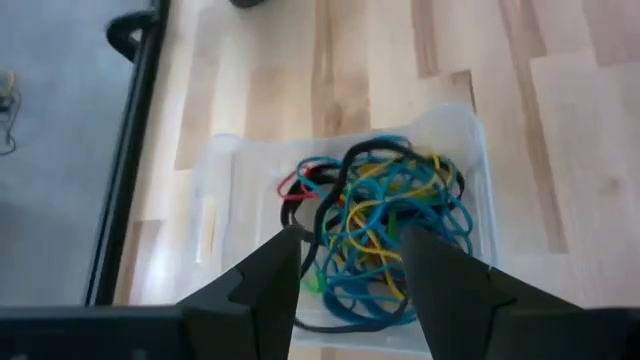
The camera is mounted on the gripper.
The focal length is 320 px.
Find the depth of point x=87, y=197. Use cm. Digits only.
161.4
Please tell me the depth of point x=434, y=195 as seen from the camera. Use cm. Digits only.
22.4
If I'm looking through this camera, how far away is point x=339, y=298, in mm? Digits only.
233
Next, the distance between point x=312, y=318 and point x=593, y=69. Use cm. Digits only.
29.0
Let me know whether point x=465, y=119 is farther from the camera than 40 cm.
No
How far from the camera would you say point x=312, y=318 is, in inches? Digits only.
10.3
